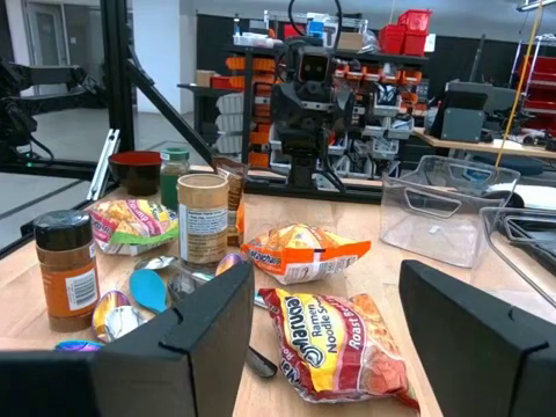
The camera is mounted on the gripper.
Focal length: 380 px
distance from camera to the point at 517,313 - 0.2 feet
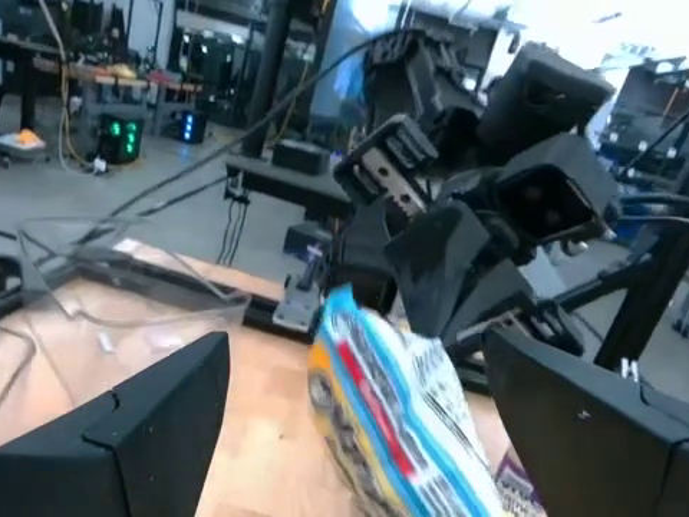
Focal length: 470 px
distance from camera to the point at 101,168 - 13.1 feet
